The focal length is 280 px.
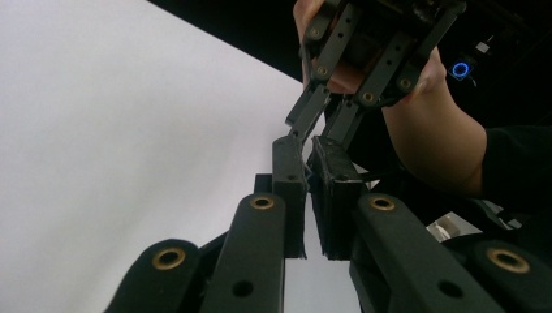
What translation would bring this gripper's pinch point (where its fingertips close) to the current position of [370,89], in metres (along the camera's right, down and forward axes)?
(0.037, -0.040, 0.029)

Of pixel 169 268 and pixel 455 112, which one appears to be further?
pixel 455 112

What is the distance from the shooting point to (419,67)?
146 millimetres

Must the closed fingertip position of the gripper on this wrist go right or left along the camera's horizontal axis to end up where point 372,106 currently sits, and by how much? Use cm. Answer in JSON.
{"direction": "right", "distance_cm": 3.9}

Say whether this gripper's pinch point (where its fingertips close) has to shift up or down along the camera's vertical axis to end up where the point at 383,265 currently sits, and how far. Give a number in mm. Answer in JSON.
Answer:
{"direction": "down", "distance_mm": 16}

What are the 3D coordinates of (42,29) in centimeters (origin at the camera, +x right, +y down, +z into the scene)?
(-22.4, -12.2, 27.0)

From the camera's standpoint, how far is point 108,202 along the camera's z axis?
0.177m

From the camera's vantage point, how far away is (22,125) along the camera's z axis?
0.187m

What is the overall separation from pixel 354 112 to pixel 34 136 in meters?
0.204

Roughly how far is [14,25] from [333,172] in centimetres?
33.0

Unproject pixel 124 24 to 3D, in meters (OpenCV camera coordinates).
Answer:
(-0.192, -0.168, 0.358)

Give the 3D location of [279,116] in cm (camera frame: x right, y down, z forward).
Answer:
(0.7, -5.2, 37.8)

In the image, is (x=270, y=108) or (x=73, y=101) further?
(x=270, y=108)

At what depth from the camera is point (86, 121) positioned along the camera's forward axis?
0.215 meters

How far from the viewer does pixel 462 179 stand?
0.331m

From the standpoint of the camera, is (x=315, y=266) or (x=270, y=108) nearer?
(x=315, y=266)

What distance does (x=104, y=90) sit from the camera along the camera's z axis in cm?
25.0

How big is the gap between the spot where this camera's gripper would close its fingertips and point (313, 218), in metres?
0.160

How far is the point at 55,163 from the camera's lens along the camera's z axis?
178 mm

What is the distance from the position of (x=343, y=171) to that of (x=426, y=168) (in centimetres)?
30.1

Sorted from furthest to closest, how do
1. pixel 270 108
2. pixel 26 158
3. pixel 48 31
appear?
pixel 270 108 → pixel 48 31 → pixel 26 158

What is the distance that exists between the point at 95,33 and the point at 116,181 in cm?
21.6

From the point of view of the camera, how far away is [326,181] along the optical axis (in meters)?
0.085

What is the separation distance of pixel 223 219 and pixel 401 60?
0.157 meters

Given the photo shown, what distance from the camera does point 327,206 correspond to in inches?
3.25

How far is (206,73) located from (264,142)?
0.132m

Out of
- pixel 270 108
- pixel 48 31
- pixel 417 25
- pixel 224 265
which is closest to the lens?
pixel 224 265
